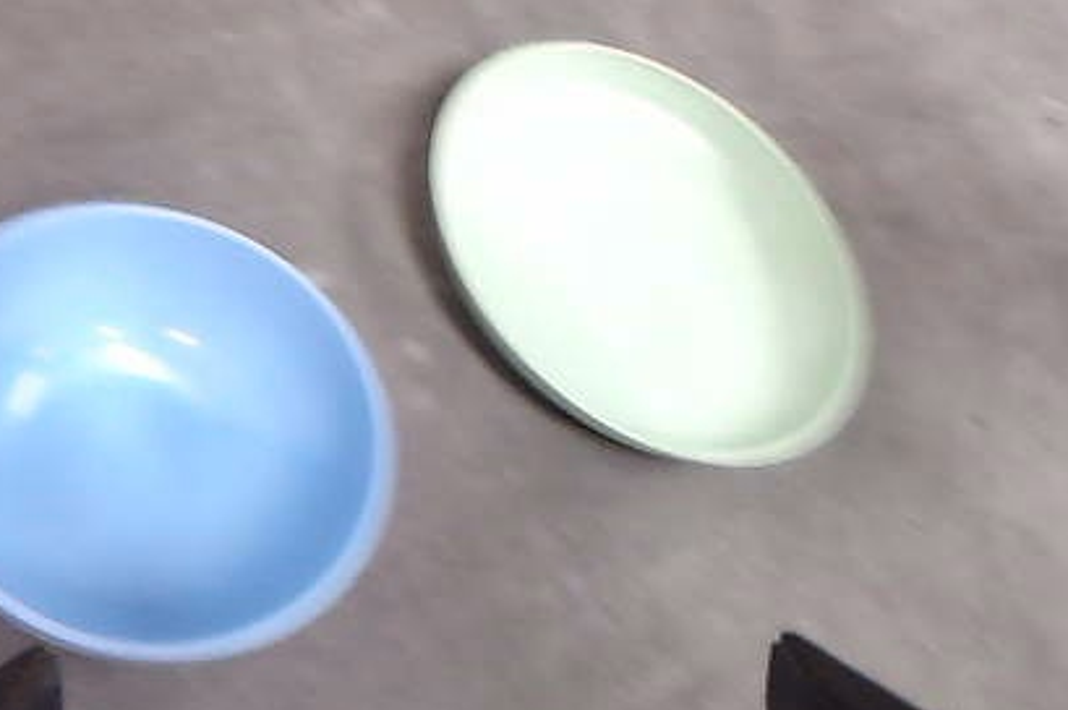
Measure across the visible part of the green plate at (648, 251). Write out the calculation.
Real size: about 21.0 cm
Edges: (442, 104), (851, 411)
Size in the image = sqrt((851 - 442)^2 + (411 - 104)^2) = 511 px
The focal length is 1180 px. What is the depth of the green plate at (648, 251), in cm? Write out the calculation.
Depth = focal length * real size / size in the image = 1180 * 21.0 / 511 = 48.5 cm
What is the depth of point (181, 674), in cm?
35.4
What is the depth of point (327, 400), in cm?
37.5
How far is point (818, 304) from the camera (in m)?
0.522
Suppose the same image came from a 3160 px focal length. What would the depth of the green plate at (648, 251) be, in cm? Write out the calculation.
Depth = focal length * real size / size in the image = 3160 * 21.0 / 511 = 129.9 cm
